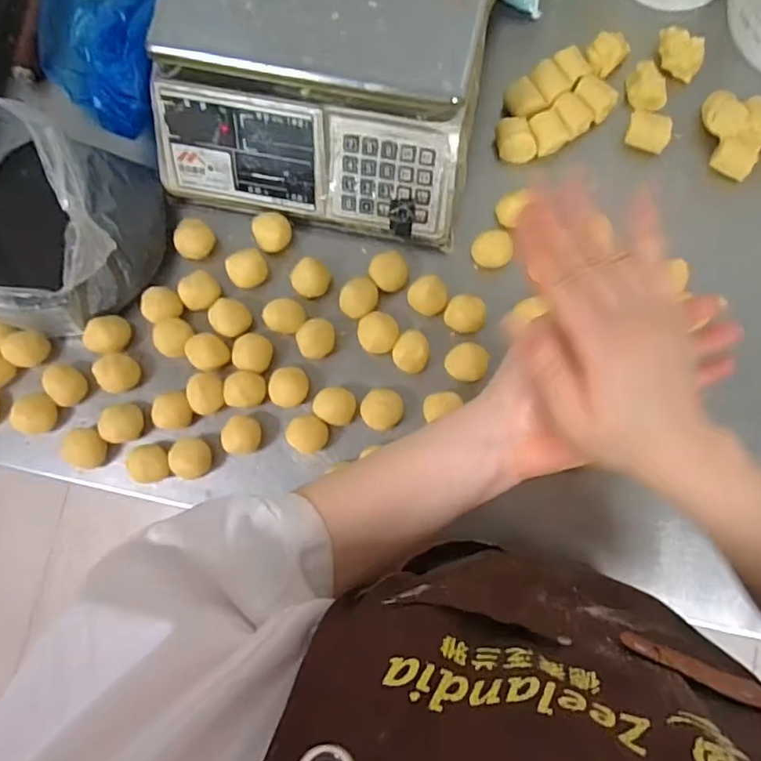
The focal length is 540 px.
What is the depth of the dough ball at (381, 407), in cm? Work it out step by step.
Endpoints: (359, 410), (404, 410)
Actual size ≈ 4.9 cm
Size in the image = 404 − 359 = 45 px
Distance from the camera = focal length × actual size / size in the image = 540 × 4.9 / 45 = 58.8 cm
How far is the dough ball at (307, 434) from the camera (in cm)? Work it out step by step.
Endpoints: (285, 433), (330, 433)
Actual size ≈ 4.9 cm
Size in the image = 330 − 285 = 45 px
Distance from the camera = focal length × actual size / size in the image = 540 × 4.9 / 45 = 58.8 cm
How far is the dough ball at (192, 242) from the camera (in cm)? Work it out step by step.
Endpoints: (173, 239), (217, 240)
Actual size ≈ 5.0 cm
Size in the image = √((217 − 173)² + (240 − 239)²) = 44 px
Distance from the camera = focal length × actual size / size in the image = 540 × 5.0 / 44 = 61.4 cm
